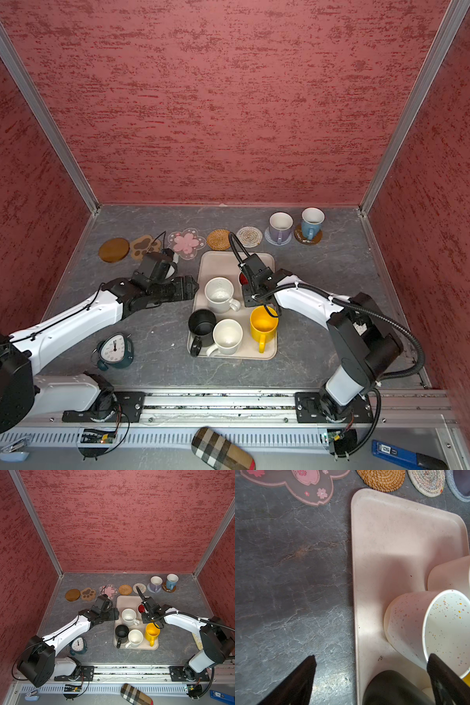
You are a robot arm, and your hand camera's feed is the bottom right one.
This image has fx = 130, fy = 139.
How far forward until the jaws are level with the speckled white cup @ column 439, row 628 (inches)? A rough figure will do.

Estimated 3 inches.

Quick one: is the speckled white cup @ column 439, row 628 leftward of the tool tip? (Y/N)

N

